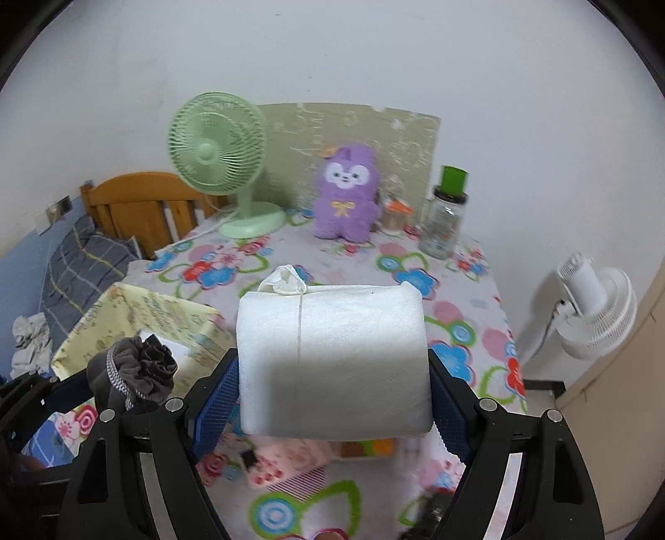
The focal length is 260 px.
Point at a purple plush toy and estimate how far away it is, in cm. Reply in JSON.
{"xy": [347, 210], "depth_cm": 49.7}
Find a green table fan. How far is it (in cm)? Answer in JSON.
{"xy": [215, 132], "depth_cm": 35.5}
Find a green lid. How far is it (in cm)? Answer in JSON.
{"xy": [453, 179], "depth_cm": 40.3}
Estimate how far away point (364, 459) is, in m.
0.21
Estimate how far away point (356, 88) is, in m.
0.44
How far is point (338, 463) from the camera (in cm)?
21.2
